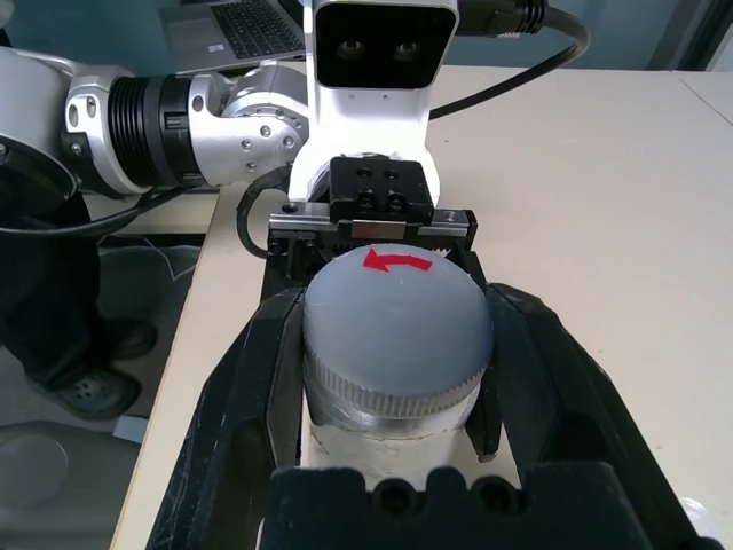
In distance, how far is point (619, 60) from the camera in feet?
4.786

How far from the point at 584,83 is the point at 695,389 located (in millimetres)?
547

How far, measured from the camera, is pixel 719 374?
310 mm

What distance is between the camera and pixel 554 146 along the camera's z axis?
0.536 metres

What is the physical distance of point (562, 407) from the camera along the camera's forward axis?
0.081 meters

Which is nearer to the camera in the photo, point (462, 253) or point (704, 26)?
point (462, 253)

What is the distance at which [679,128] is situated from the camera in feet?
1.915

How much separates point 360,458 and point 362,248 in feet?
0.198

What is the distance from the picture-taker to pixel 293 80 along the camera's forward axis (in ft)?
0.804

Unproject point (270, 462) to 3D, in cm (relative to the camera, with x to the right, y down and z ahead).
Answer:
(-1.6, 3.5, 8.3)

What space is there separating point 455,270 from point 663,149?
0.556 meters

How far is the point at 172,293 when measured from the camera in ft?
4.564

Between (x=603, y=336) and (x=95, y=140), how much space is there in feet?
1.146

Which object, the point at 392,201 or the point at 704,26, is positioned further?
the point at 704,26

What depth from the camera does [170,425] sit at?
271 millimetres

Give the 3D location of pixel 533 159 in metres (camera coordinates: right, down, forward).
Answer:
(0.198, -0.131, 0.511)

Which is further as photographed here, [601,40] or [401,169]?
[601,40]

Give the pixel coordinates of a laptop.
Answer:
(247,28)
